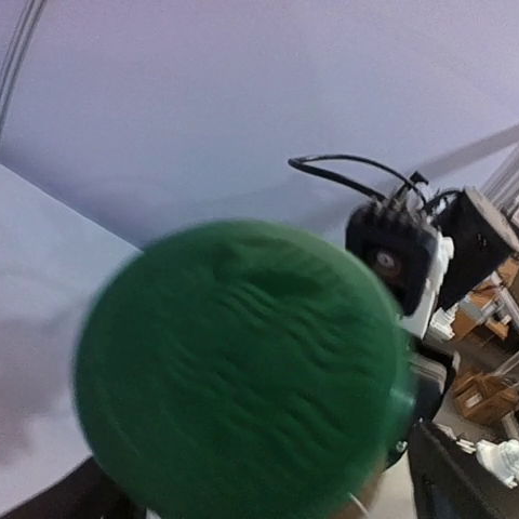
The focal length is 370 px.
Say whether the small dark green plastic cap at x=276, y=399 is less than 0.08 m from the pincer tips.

yes

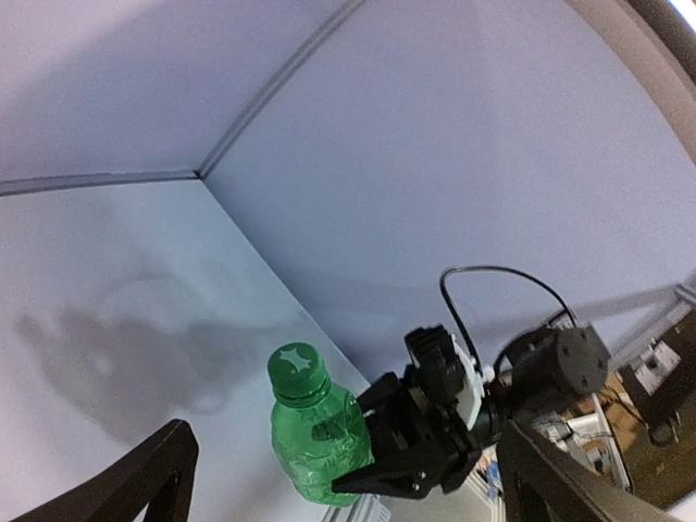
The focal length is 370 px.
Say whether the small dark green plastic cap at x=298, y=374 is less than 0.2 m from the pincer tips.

yes

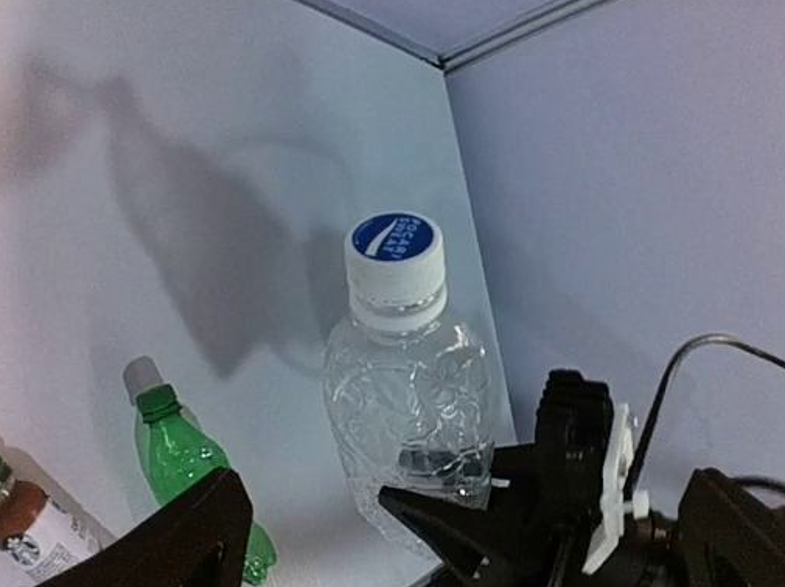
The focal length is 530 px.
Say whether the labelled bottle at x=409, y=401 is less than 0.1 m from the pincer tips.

yes

